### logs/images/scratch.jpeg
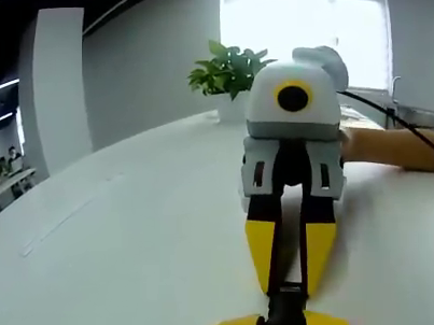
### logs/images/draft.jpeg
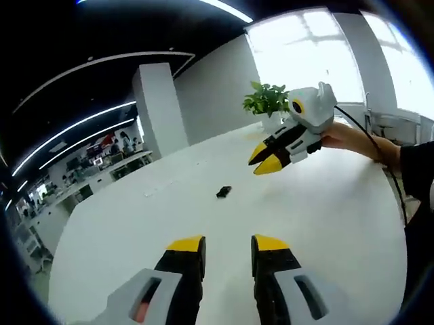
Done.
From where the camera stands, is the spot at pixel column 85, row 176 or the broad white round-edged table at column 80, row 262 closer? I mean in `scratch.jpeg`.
the broad white round-edged table at column 80, row 262
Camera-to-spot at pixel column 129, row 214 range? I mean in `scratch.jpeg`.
26.8cm
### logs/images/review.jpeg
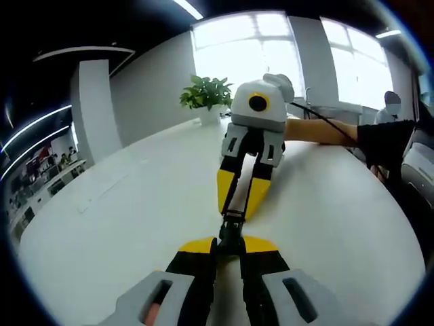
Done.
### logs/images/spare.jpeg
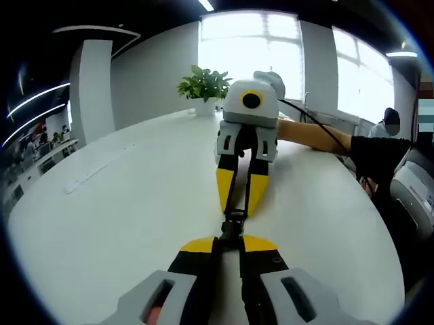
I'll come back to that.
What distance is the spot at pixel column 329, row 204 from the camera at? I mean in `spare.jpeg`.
15.1cm
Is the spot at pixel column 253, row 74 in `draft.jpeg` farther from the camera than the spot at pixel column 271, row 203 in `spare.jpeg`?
yes
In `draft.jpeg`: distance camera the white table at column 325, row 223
14.6cm
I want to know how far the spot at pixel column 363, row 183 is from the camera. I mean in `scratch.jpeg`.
24.5cm
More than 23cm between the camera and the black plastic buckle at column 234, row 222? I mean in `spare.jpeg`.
no
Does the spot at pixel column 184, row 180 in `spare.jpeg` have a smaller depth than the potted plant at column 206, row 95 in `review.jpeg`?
yes
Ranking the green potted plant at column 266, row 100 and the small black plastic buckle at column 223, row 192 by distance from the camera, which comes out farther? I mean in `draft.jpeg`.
the green potted plant
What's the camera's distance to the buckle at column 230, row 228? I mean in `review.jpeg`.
13.3cm
